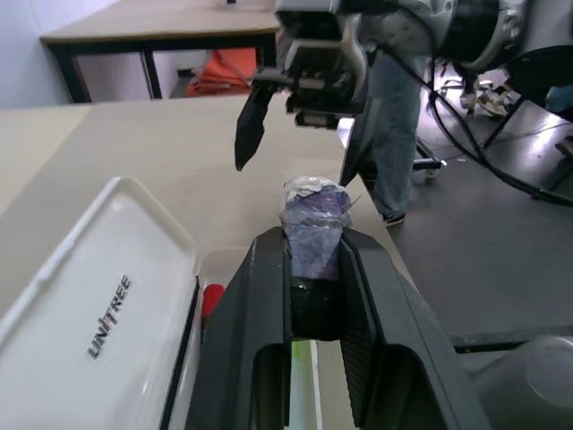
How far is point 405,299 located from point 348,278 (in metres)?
0.01

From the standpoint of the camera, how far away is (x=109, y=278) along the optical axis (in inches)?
7.84

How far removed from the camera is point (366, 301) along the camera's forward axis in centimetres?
6.6

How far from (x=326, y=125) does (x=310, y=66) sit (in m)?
0.05

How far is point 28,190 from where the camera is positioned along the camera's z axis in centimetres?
39.2

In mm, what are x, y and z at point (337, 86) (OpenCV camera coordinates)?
(37, -95, 257)

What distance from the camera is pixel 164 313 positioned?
0.732 feet

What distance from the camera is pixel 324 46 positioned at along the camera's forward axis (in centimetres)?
23.9

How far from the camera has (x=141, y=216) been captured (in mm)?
246

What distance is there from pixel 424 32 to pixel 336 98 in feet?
0.34

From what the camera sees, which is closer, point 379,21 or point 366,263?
point 366,263

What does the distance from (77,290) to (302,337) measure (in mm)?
147

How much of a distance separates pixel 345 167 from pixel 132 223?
0.15 meters

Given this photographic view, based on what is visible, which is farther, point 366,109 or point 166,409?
point 366,109

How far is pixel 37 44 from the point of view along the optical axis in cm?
97.3

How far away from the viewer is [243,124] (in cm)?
26.0

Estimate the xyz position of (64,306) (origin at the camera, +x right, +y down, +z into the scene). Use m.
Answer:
(-0.107, 0.044, 0.168)

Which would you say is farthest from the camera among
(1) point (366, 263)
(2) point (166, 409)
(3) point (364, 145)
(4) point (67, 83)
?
(4) point (67, 83)

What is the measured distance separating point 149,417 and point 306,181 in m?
0.15

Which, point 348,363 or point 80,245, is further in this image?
point 80,245

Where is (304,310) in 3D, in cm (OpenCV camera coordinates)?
(0.4, 2.1, 8.0)

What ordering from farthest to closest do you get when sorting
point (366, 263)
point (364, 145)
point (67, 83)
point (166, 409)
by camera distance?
point (67, 83) > point (364, 145) > point (166, 409) > point (366, 263)

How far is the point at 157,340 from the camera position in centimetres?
20.7
